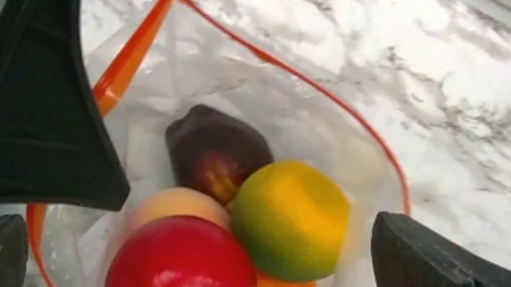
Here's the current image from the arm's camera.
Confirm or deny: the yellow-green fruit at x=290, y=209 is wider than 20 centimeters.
no
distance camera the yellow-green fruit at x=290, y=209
32.7 centimeters
